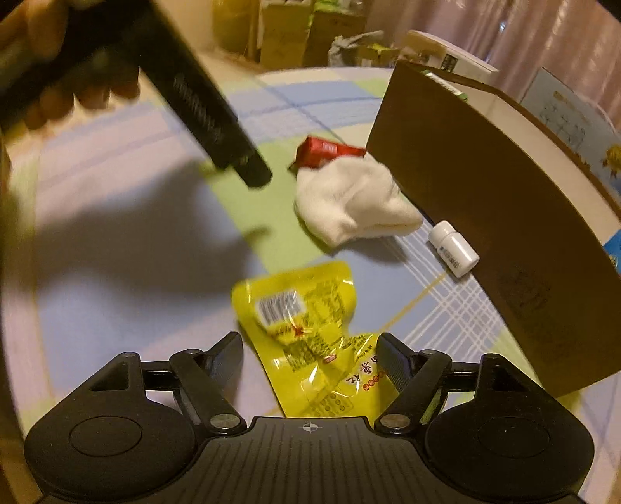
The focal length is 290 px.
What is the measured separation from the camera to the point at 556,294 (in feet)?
0.529

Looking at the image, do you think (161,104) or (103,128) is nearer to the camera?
(103,128)

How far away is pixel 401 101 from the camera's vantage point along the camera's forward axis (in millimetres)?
239

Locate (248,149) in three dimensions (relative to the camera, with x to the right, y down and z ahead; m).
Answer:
(-0.027, -0.052, 0.117)

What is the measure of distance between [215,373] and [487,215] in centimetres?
22.5

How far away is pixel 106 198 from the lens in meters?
0.202

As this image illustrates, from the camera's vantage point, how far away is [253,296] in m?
0.155

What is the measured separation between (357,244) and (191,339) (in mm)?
141

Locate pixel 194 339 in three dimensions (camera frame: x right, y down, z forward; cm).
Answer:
(-6.8, 4.2, 15.9)

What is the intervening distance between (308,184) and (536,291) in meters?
0.204

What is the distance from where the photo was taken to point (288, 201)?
239mm

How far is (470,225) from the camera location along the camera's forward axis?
0.733ft

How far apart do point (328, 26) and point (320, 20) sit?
0.059 m

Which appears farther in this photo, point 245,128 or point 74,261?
point 245,128

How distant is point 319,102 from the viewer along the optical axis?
368mm

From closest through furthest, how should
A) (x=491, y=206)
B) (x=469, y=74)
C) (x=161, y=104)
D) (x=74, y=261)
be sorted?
(x=74, y=261)
(x=491, y=206)
(x=161, y=104)
(x=469, y=74)

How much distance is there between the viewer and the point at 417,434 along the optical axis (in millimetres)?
55

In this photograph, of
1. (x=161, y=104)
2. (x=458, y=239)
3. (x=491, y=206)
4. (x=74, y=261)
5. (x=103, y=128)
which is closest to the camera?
(x=74, y=261)

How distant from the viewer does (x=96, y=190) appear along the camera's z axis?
0.204 meters

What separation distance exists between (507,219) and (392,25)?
5.538 ft

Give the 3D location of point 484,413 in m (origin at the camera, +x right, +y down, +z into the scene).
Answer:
(0.041, 0.034, 0.054)

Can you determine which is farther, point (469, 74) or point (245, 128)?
point (469, 74)

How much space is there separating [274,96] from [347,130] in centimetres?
12.0
